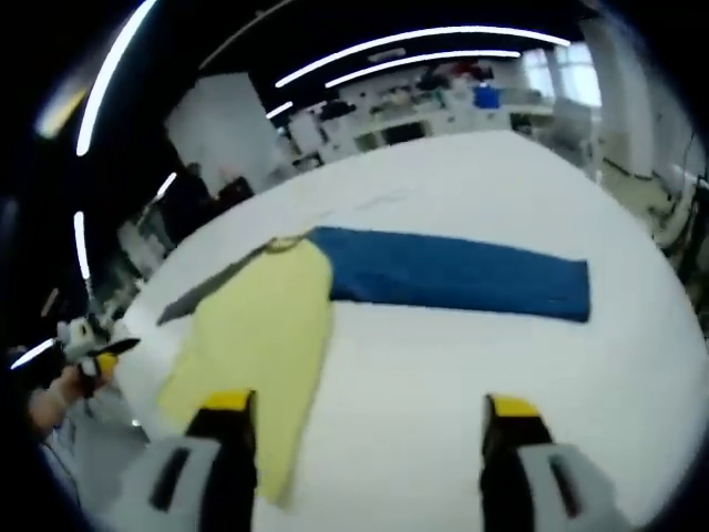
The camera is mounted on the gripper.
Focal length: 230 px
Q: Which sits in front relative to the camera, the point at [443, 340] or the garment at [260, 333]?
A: the point at [443, 340]
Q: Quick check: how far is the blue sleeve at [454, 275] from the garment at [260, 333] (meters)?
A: 0.248 meters
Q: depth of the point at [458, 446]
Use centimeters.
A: 12.1 centimeters
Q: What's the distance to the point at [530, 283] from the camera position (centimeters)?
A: 18.9 centimeters
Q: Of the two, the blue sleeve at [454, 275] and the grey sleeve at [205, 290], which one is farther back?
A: the grey sleeve
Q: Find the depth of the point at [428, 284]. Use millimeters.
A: 242 millimeters
